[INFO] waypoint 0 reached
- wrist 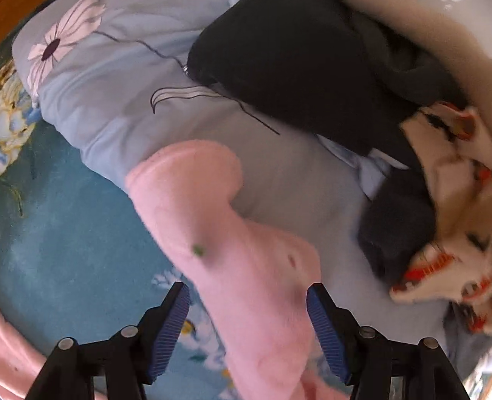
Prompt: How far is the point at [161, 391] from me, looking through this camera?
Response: approximately 7.2 inches

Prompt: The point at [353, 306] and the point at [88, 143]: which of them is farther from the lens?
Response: the point at [353, 306]

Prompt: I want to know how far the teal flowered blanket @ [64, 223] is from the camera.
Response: approximately 7.5 inches

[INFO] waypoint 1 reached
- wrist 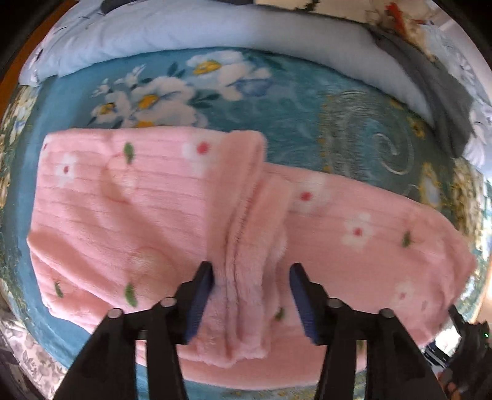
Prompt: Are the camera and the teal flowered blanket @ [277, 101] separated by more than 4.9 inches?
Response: yes

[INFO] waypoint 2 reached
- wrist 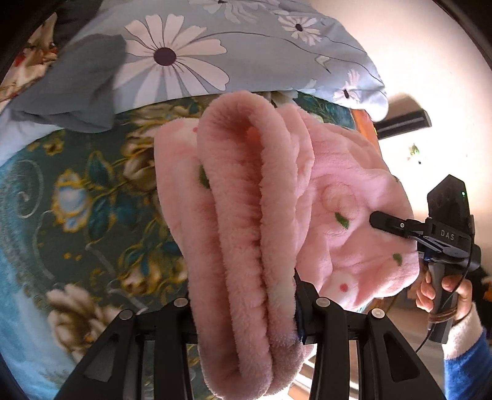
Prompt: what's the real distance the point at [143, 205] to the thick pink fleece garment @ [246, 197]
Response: approximately 8.0 inches

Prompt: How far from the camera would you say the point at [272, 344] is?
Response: approximately 2.7 inches

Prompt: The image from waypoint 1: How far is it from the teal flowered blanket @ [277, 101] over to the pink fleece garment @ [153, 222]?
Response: approximately 6.3 inches

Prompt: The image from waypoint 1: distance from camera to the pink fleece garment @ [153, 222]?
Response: approximately 4.8 inches

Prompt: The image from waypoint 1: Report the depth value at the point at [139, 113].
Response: approximately 6.0 inches

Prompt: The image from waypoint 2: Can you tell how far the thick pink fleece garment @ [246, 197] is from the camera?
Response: approximately 3.2 inches

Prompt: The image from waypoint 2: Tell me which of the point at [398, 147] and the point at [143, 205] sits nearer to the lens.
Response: the point at [143, 205]

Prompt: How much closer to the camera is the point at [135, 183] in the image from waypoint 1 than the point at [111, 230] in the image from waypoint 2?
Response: 3.2 inches

